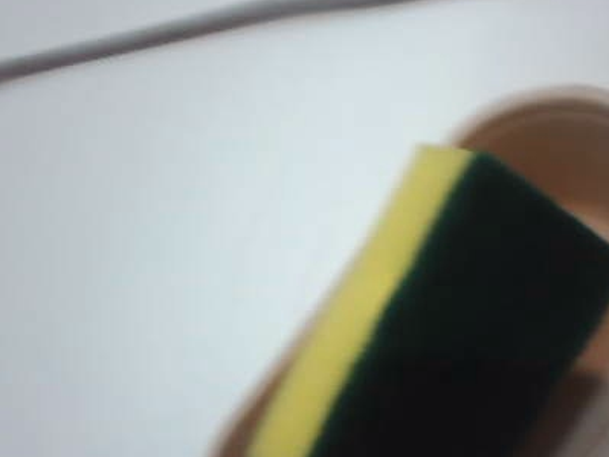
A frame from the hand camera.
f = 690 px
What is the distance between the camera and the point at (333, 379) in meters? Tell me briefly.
Roughly 0.182m from the viewpoint.

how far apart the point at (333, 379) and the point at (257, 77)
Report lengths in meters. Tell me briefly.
0.163m or so.

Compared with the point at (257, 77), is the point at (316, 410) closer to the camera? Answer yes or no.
yes

